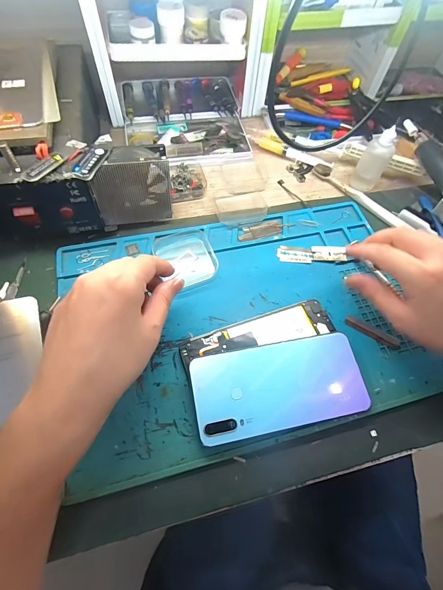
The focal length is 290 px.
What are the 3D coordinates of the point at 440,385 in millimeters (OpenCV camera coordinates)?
(208, 86, 278)

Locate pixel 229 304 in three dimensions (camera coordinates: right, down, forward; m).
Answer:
(0.009, 0.010, 0.310)

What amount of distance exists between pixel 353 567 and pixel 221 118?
687 mm

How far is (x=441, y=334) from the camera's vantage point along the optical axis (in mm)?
232

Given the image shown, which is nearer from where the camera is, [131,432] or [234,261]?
[131,432]

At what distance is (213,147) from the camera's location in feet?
1.402

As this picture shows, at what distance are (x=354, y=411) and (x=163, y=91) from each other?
20.74 inches

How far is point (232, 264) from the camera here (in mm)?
332

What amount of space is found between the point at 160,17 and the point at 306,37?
0.945ft

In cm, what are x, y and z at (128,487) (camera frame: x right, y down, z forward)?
(-7.2, 15.0, 22.7)

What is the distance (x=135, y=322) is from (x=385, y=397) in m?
0.237

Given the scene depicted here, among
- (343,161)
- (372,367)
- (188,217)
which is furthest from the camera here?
(343,161)

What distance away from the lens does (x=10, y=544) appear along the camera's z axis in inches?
6.40

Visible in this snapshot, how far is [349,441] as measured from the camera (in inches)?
10.06

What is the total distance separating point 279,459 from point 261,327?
0.115m

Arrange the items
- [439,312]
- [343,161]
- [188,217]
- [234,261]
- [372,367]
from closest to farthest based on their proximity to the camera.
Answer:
[439,312] → [372,367] → [234,261] → [188,217] → [343,161]

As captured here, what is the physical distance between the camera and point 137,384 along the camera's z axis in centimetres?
26.5

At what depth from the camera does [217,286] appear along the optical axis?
1.046ft

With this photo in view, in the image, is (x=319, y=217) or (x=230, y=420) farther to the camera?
(x=319, y=217)

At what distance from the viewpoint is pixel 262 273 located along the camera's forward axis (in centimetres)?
33.0

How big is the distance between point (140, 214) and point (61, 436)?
24.7 cm

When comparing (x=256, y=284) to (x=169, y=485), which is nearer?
(x=169, y=485)

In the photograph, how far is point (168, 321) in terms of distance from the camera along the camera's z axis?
296mm
